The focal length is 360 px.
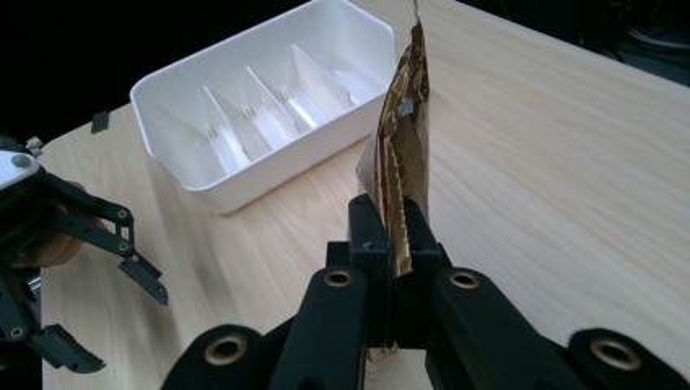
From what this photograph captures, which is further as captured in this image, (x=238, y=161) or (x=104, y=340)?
(x=238, y=161)

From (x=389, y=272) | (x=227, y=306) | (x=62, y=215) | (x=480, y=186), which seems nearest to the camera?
(x=389, y=272)

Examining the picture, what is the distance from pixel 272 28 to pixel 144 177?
0.220 metres

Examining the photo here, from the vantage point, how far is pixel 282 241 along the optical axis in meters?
0.312

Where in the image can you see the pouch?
(407, 122)

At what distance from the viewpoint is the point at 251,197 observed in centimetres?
33.4

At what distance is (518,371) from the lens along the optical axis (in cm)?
4.8

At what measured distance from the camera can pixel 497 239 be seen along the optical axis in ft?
0.899

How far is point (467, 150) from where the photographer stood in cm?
33.6

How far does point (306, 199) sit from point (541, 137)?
22.6cm

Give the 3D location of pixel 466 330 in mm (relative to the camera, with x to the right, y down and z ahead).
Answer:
(20, 22, 57)

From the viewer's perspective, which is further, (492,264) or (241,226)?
(241,226)

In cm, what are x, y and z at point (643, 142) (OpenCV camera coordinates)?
(25.7, -4.5, 30.2)

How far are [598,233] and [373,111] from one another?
20.9 cm

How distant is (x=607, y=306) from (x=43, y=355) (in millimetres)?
347

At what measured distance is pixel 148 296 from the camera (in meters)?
0.303

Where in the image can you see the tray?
[170, 83]

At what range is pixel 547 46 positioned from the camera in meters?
0.409

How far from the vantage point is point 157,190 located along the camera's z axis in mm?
383
